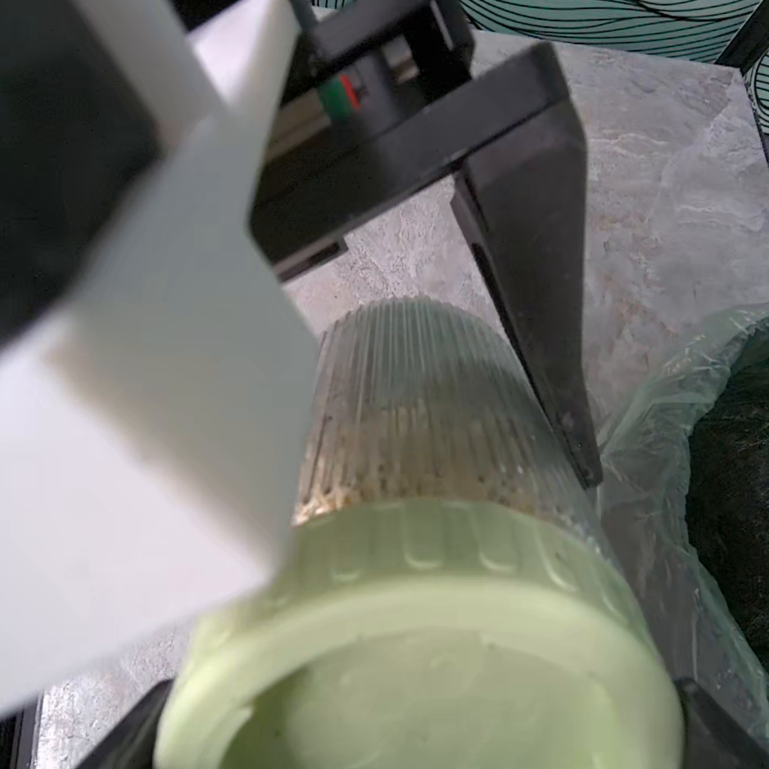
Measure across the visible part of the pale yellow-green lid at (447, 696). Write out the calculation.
Real size: about 7.3 cm
Edge pixels: (171, 696), (675, 696)
Apparent size = 675 - 171 = 504 px
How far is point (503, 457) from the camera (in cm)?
10.1
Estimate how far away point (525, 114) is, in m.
0.087
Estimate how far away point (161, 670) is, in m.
0.377
